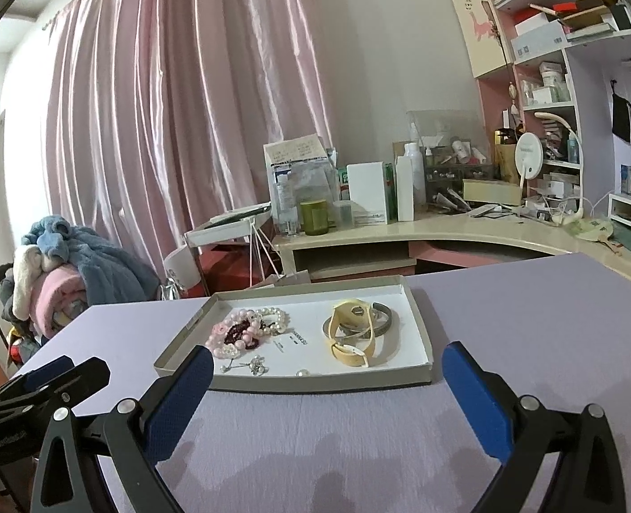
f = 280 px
Tell me the distance from the viewpoint to the point at (108,283).
A. 174 cm
B. 41 cm
C. 84 cm

C

Estimate depth: the shallow tray located at (420,329).
A. 97 cm
B. 27 cm
C. 14 cm
D. 51 cm

B

Tell me how far it is between the point at (465,395) and the shallow tray located at (420,329).
A. 20 cm
B. 81 cm
C. 32 cm
D. 51 cm

A

The point at (512,303) farther than the point at (465,395) by?
A. 6 cm
B. 12 cm
C. 21 cm
D. 3 cm

C

Find the depth of the point at (330,106).
A. 60 cm
B. 91 cm

B

For this photo, is the point at (129,357) or the point at (299,465) closer to the camera?
A. the point at (299,465)
B. the point at (129,357)

A

